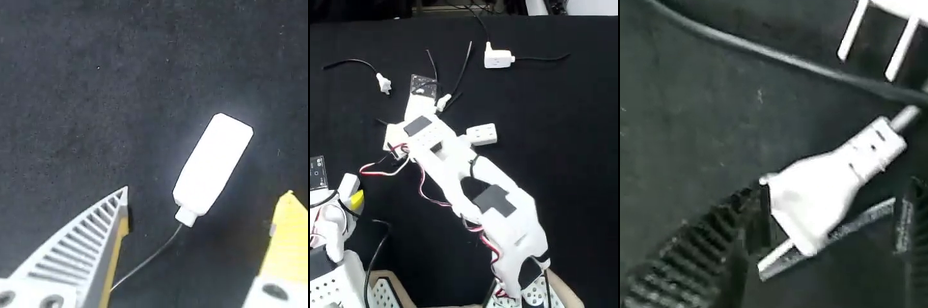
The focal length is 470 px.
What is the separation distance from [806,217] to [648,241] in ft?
0.206

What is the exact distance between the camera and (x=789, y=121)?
133 millimetres

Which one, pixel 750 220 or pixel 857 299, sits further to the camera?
pixel 857 299

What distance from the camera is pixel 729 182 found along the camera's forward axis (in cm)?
14.6

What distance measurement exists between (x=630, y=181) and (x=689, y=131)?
0.030m

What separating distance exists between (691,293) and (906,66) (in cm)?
7.4

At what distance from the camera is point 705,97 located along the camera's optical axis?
0.463 ft

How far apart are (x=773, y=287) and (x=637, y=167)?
0.058 m

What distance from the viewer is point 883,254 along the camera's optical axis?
0.438 ft

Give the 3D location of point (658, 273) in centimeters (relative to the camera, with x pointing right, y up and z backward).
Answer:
(-2.3, -2.4, -9.8)

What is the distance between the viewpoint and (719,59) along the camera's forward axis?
13.6cm

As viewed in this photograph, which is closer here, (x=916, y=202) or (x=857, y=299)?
(x=916, y=202)

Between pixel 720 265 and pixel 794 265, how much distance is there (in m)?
0.049

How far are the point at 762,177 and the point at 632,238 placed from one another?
56 millimetres

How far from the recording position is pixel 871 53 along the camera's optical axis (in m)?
0.120

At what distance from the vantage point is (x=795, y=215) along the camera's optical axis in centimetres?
12.9

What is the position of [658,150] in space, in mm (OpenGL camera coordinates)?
(-36, 1, -152)

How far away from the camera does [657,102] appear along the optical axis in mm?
148

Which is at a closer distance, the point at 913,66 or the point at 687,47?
the point at 913,66

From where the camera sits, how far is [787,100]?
0.432ft

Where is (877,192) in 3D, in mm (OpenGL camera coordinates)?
(29, -11, -129)
